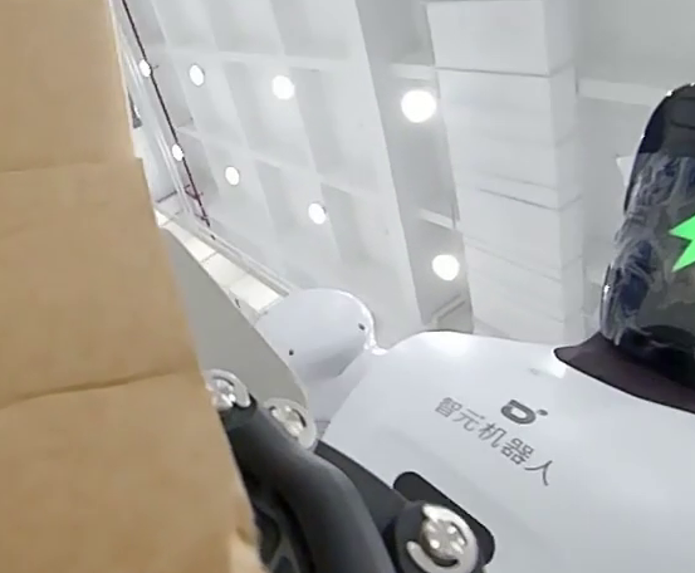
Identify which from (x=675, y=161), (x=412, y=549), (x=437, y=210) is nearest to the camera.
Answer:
(x=412, y=549)

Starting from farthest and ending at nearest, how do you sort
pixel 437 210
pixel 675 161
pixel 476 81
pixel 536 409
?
pixel 437 210, pixel 476 81, pixel 675 161, pixel 536 409

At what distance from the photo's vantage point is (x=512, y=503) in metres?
0.38

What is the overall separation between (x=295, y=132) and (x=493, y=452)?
7.16 m

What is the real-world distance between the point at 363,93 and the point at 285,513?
6.78 m

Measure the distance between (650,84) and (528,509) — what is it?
19.579 ft

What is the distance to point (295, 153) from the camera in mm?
7489

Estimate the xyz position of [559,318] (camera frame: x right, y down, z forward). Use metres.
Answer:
(1.988, 0.293, 6.757)

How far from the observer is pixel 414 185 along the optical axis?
6908mm

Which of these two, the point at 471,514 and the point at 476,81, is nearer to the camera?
the point at 471,514

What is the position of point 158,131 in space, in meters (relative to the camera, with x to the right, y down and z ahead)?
(-2.509, -2.150, 7.973)

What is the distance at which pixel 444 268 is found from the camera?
7425mm

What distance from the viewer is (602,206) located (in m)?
6.29

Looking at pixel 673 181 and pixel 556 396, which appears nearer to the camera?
pixel 556 396

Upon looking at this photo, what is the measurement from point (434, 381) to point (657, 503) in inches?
5.31

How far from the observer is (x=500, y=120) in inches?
246.91

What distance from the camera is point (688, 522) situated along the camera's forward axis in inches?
15.08

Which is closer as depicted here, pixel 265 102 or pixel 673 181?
pixel 673 181

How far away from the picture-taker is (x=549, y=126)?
603.2 centimetres

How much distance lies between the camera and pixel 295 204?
7.92 m

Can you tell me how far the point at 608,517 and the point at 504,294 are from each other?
6.79 meters

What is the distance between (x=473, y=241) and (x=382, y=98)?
1.78m

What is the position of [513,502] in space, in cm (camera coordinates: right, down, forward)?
(8.8, 11.9, 38.2)
